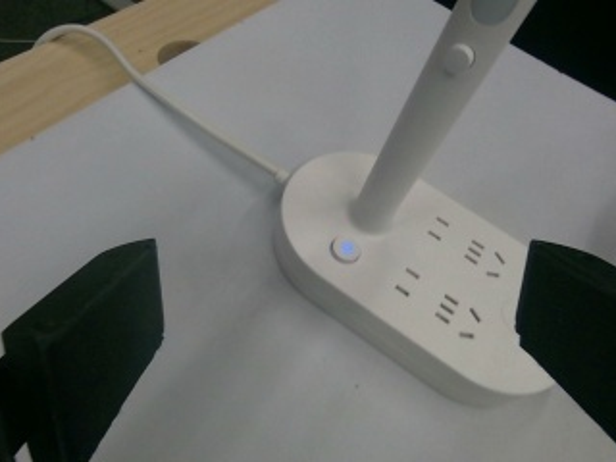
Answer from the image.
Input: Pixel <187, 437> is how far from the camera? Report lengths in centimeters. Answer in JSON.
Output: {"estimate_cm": 19.2}
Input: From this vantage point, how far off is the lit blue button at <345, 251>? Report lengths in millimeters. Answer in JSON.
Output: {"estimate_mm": 223}
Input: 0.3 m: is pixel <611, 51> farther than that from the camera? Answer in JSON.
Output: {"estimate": true}
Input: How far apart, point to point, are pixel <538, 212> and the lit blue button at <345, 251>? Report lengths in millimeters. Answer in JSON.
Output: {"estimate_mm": 178}
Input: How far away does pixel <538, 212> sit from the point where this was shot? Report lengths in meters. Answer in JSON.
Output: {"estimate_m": 0.313}
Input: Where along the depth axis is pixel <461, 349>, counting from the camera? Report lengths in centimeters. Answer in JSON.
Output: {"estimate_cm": 20.8}
